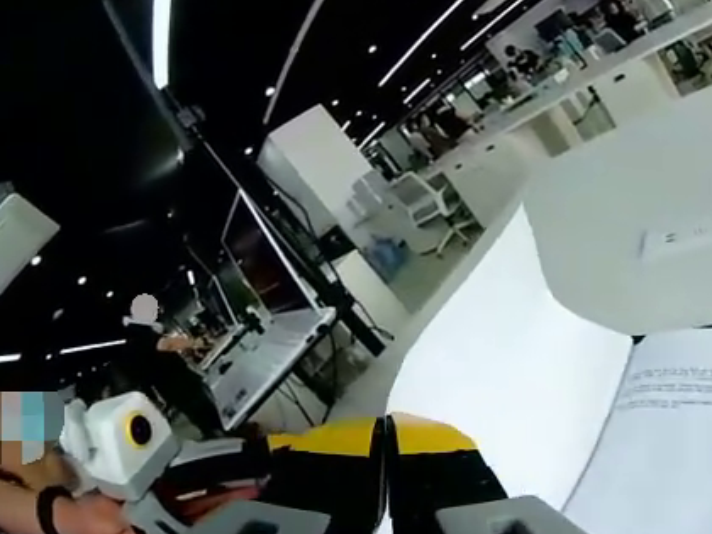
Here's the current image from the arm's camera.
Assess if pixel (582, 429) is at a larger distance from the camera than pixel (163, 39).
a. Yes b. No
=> b
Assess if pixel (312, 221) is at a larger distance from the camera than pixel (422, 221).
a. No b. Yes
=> b
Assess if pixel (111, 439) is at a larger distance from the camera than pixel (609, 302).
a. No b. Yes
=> a
